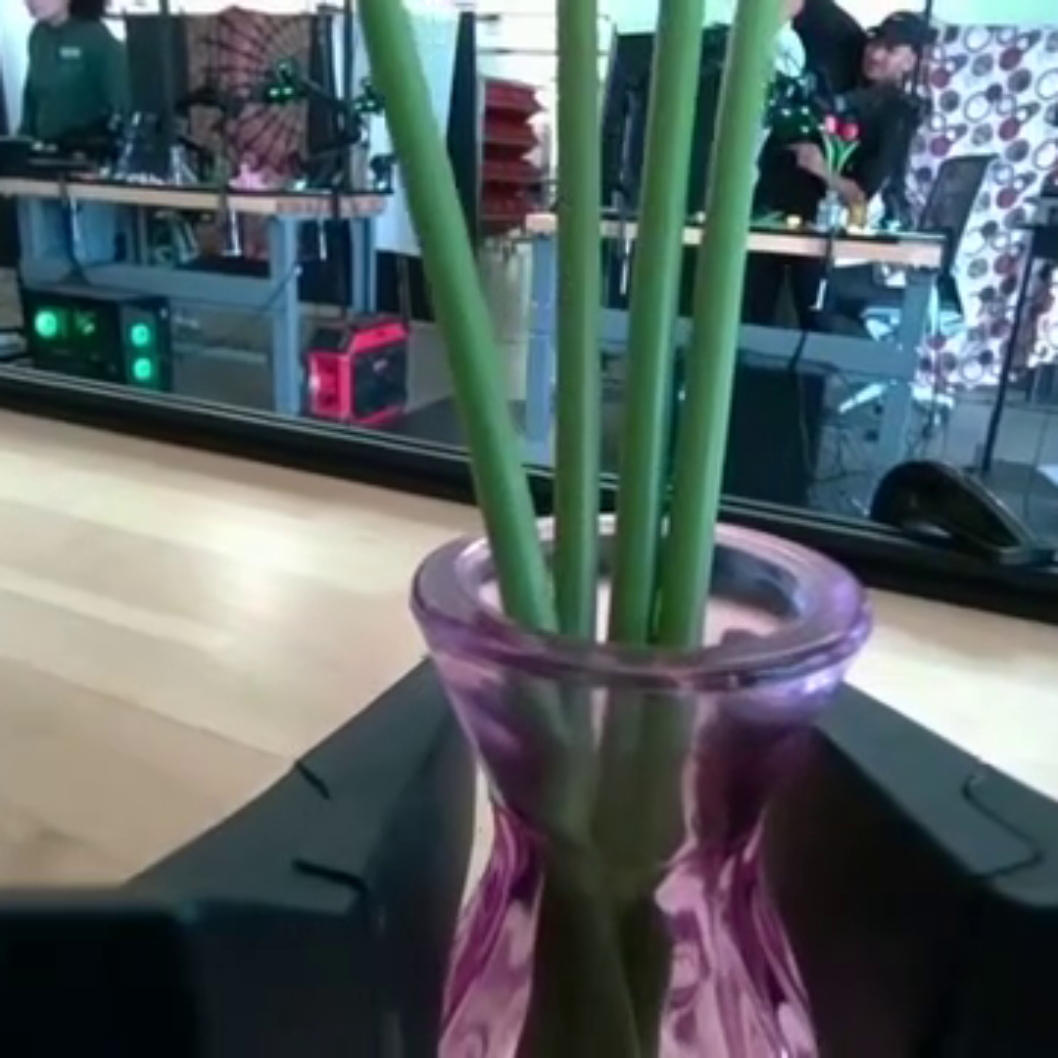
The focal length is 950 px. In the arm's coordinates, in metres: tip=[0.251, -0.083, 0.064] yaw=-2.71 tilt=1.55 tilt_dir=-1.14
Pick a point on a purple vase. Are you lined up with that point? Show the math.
Purple vase: pixel (627, 853)
Where the gripper would land if lowered straight down: (613, 679)
Offset right in the image ≈ -0.001 m
Offset up in the image ≈ -0.028 m
Image right, in the arm's axes = (cos(yaw), sin(yaw)) = (cos(-2.71), sin(-2.71)) = (-0.908, -0.418)
Image up, in the arm's axes = (-sin(yaw), cos(yaw)) = (0.418, -0.908)
Move = offset right × image right + offset up × image up = -0.001 × (-0.908, -0.418) + (-0.028) × (0.418, -0.908) = (-0.011, 0.026) m
Goal = tip + move = (0.251, -0.083) + (-0.011, 0.026) = (0.240, -0.057) m
Distance to move = √((-0.011)² + 0.026²) = 0.028 m
Lined up (within 0.02 m)? 0.028 ≥ 0.02, so no
